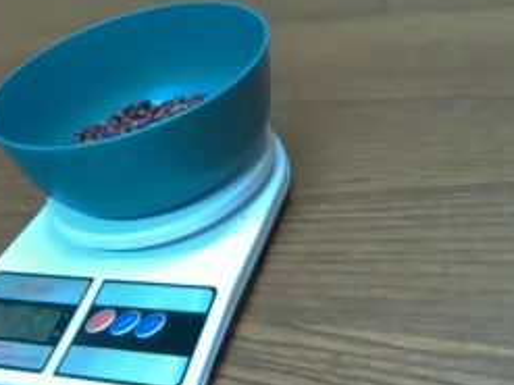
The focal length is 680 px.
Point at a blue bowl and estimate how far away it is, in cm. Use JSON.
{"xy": [175, 48], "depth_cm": 46.7}
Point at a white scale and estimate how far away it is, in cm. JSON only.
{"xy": [103, 304], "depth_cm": 34.6}
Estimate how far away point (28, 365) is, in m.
0.327
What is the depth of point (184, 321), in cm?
32.6
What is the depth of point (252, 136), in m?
0.379
